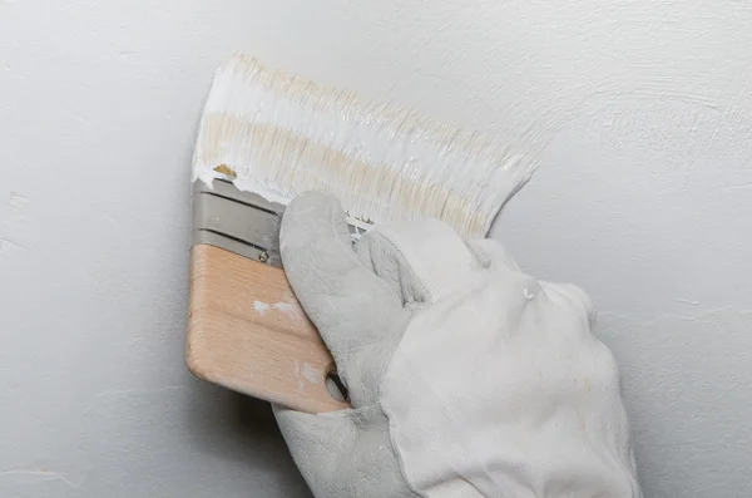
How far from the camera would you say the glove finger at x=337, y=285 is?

The distance between the lens and the glove finger at x=337, y=285 is 55.7 centimetres.

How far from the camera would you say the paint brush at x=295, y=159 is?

The distance between the lens and the paint brush at x=295, y=159 is 58.9 centimetres.

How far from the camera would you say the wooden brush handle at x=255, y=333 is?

The distance between the lens and the wooden brush handle at x=255, y=333 is 55.5 centimetres.

